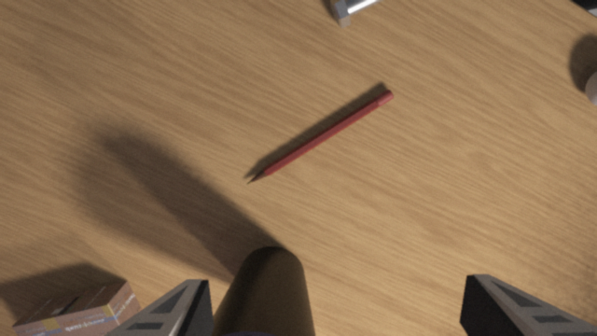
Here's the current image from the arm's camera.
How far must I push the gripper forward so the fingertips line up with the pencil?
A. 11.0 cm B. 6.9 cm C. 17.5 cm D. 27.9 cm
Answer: C. 17.5 cm
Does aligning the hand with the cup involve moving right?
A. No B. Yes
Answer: A. No
